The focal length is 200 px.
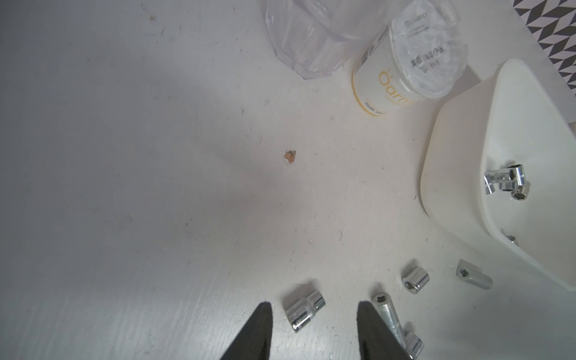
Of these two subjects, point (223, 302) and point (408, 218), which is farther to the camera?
point (408, 218)

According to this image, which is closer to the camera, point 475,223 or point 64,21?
point 64,21

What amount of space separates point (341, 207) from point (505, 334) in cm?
32.4

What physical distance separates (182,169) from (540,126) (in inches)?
15.06

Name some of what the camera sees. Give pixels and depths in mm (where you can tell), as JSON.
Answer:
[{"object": "long socket", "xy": [386, 318]}, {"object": "short socket", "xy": [304, 310], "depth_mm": 165}]

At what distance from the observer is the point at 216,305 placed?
14.1 centimetres

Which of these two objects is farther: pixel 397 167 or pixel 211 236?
pixel 397 167

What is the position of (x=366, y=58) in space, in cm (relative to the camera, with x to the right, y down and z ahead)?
(5.5, -10.3, 16.8)

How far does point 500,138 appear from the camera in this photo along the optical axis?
0.890 ft

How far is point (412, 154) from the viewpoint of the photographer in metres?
0.225

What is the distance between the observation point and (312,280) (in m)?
0.171

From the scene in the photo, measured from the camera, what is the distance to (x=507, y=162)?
0.993ft

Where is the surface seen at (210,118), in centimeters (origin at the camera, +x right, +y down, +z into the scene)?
(-6.6, -4.8, 14.7)

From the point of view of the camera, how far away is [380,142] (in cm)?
20.8

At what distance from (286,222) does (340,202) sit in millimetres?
54

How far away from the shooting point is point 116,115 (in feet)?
0.411

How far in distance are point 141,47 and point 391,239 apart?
0.252 meters

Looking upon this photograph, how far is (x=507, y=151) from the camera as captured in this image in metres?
0.288
